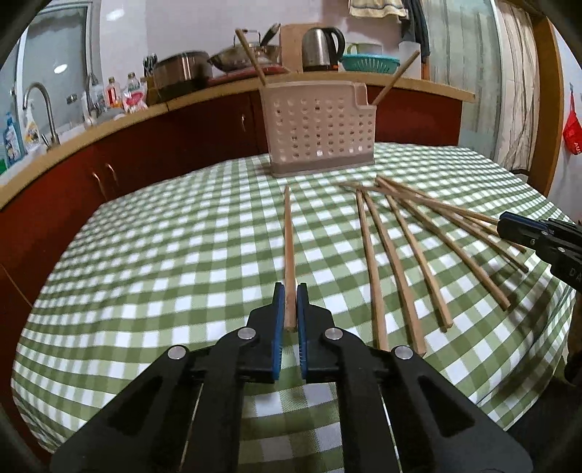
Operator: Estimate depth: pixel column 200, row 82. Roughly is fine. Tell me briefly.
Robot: 782 millimeters, roughly.
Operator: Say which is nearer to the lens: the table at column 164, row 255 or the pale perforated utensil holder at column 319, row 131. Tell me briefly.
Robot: Looks like the table.
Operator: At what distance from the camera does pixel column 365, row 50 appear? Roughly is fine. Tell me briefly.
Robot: Its depth is about 719 millimeters.
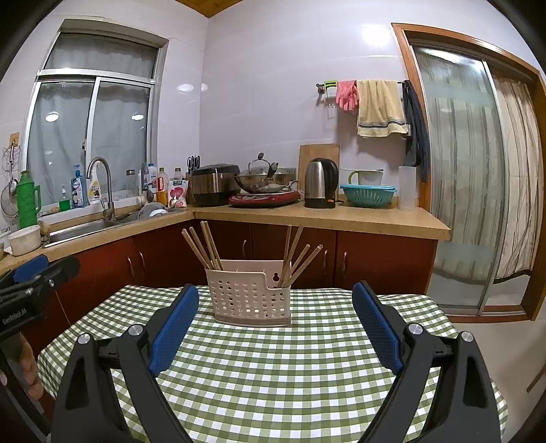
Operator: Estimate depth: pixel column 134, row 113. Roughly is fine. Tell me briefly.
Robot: 1237 millimeters, roughly.
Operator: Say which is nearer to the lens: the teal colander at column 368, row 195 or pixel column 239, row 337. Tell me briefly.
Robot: Looks like pixel column 239, row 337.
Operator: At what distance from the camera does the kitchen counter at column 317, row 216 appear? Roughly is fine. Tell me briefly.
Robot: Its depth is about 758 millimeters.
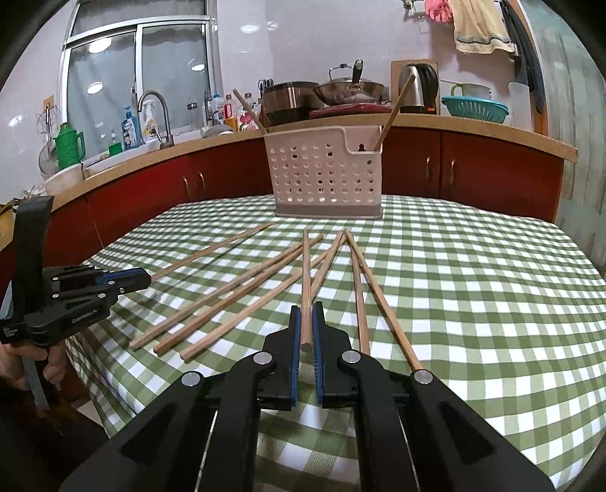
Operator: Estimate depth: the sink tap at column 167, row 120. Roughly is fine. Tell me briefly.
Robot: 920 millimeters, roughly.
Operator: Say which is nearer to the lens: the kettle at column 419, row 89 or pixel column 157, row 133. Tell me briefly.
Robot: Looks like the kettle at column 419, row 89.
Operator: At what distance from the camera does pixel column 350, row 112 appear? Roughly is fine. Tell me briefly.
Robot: Its depth is about 751 millimeters.
